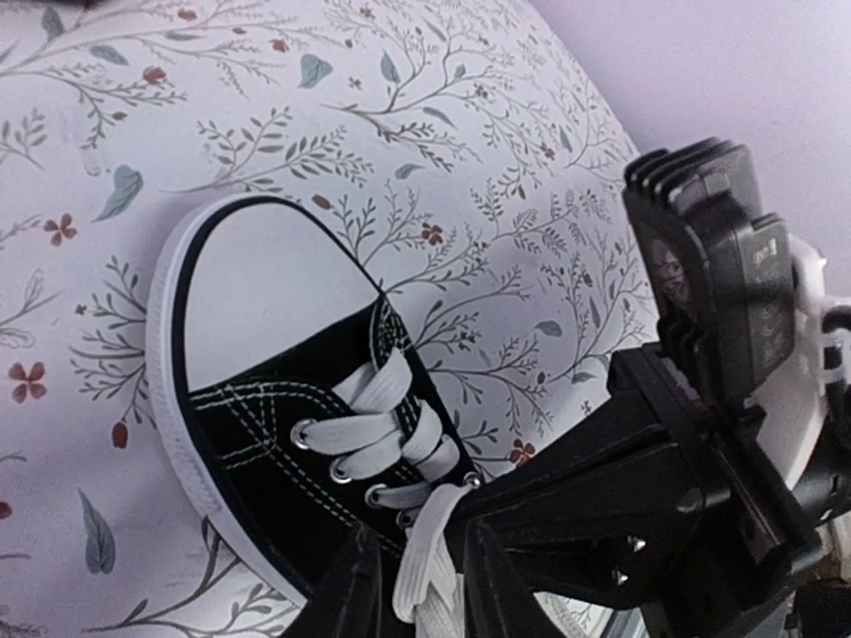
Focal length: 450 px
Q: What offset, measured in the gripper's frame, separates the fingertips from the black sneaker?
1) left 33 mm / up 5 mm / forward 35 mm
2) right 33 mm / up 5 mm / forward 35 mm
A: 1)
